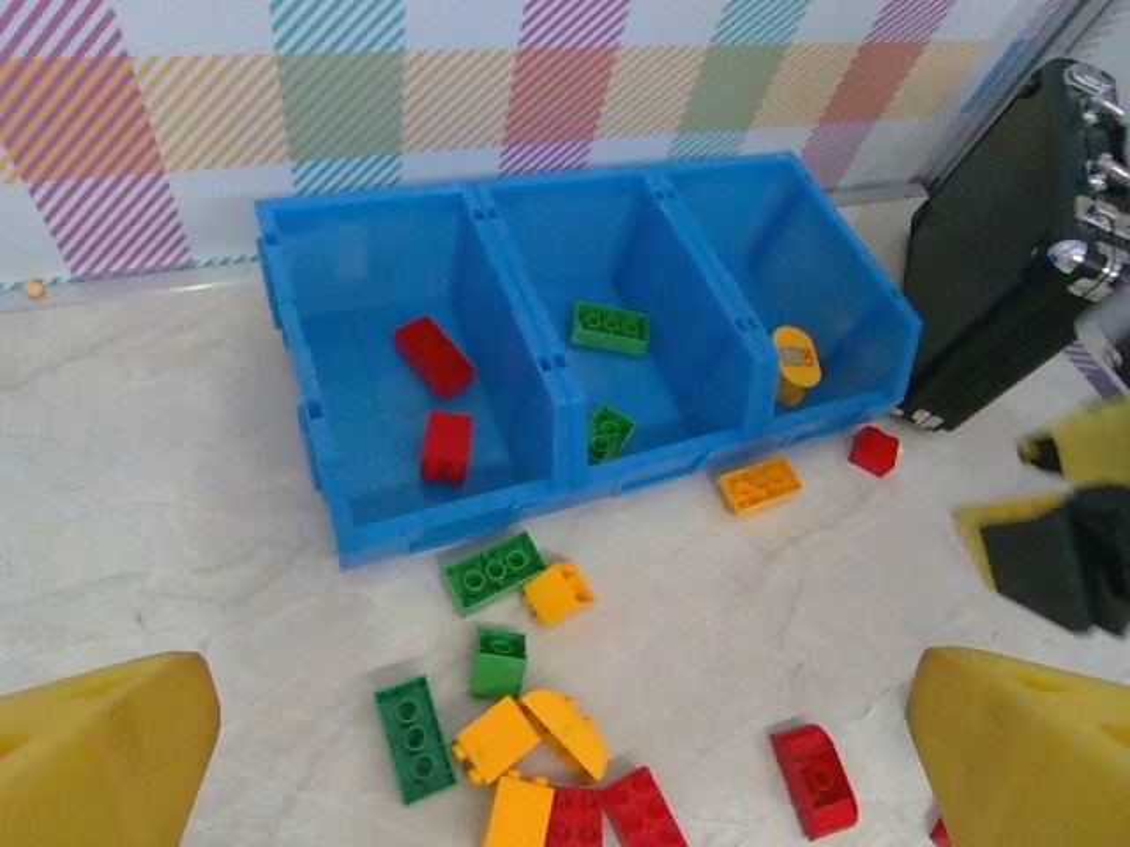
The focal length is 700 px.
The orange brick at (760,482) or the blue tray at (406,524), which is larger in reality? blue tray
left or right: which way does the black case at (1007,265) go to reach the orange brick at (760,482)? left
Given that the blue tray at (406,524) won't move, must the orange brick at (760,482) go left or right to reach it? left
